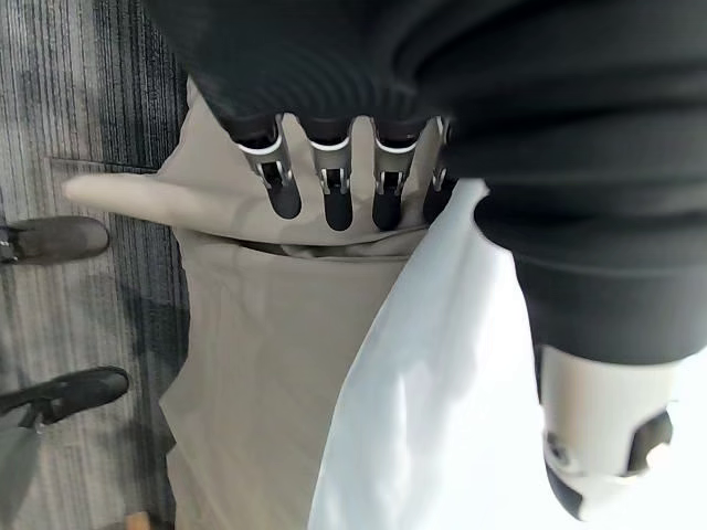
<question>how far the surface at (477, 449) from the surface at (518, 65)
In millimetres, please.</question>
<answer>~132 mm.</answer>
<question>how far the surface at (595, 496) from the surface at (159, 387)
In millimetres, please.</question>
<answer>~707 mm.</answer>
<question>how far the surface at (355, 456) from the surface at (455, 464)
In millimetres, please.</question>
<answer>~40 mm.</answer>
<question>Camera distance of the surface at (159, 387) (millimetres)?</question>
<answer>~625 mm.</answer>
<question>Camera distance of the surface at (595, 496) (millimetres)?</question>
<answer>~67 mm.</answer>
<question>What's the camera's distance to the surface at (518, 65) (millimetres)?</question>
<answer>~45 mm.</answer>
